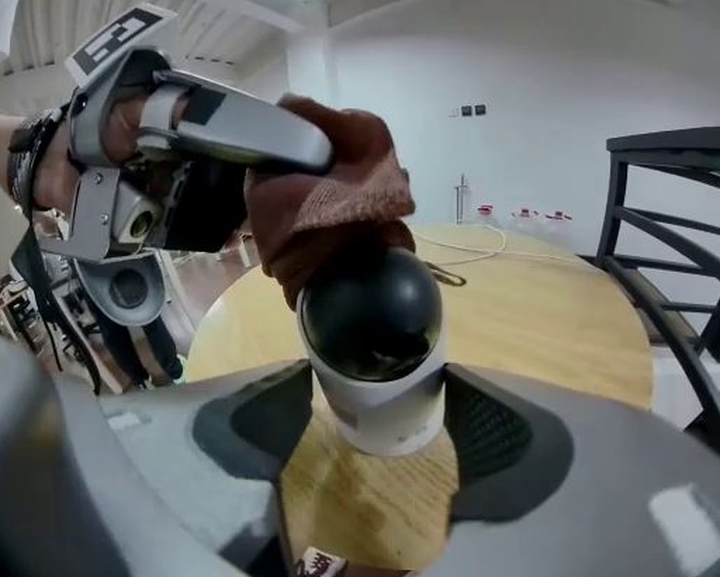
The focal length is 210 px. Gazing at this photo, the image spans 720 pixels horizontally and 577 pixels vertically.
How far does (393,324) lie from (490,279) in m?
0.239

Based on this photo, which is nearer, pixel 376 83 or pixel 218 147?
pixel 218 147

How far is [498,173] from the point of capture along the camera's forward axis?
140.6cm

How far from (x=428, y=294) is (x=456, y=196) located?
6.552 ft

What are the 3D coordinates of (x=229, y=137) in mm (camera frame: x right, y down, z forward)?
(-59, -65, 73)

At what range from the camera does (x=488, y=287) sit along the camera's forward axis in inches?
9.17

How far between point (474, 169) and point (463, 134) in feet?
1.053

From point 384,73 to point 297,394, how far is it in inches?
93.58

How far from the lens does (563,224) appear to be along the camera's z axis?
3.978ft

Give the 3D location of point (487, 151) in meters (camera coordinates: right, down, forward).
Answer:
(1.052, -1.118, 1.362)

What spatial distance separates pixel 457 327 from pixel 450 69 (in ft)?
7.043

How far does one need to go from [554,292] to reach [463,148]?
1843mm

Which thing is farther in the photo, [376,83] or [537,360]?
[376,83]

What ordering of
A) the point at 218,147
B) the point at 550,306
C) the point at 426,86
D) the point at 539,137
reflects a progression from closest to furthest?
1. the point at 218,147
2. the point at 550,306
3. the point at 539,137
4. the point at 426,86

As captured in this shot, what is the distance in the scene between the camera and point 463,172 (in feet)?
5.098

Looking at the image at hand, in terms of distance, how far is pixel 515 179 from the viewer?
1.353 metres

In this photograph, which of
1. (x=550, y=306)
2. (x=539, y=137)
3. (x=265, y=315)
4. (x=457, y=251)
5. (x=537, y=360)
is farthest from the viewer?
(x=539, y=137)

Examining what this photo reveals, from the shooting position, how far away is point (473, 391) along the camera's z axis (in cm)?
6.9

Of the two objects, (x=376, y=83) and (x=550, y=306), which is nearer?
(x=550, y=306)

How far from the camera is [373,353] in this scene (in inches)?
2.94

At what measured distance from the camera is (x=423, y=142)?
5.196 feet

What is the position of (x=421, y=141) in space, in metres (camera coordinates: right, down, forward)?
(0.540, -1.311, 1.587)

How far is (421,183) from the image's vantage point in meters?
1.790
